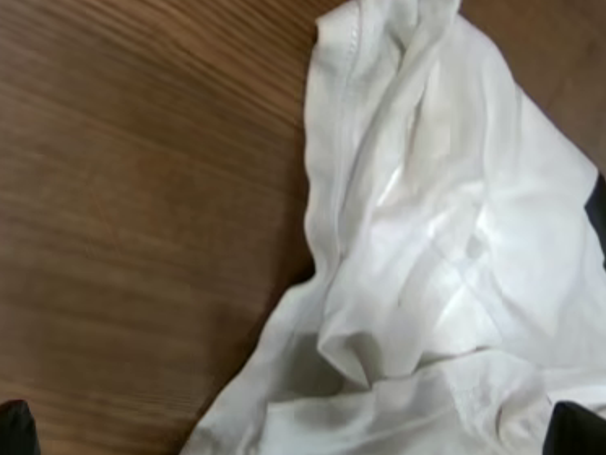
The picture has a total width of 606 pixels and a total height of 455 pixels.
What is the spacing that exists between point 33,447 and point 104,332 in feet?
0.306

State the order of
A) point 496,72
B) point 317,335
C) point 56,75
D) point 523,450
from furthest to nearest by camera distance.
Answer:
point 523,450
point 317,335
point 496,72
point 56,75

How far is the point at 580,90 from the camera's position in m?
0.243

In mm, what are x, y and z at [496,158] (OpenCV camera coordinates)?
(77, -28, 212)

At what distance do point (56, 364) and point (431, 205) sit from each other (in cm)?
14.7

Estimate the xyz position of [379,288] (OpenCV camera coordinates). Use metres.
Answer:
(0.031, 0.025, 0.216)

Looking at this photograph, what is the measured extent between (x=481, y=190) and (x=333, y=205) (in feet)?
0.199

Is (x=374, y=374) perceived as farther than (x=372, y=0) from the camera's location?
Yes

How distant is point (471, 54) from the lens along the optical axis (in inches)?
7.41

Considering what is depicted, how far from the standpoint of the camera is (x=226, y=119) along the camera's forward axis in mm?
180

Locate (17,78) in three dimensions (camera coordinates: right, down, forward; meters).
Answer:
(-0.082, -0.043, 0.151)

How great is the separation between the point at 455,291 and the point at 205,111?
12.7cm

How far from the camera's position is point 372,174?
0.196 meters

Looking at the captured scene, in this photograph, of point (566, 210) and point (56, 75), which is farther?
point (566, 210)

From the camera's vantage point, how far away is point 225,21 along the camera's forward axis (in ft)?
0.556

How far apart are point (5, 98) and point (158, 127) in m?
0.044

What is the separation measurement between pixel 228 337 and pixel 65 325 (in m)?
0.060

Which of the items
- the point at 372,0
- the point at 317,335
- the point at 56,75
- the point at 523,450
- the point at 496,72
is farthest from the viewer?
the point at 523,450

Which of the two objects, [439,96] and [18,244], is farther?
[439,96]

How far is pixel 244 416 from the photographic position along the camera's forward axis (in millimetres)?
220

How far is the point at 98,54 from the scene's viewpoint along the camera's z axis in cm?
15.7

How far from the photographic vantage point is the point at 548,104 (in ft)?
0.780

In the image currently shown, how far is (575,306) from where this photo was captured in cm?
26.7
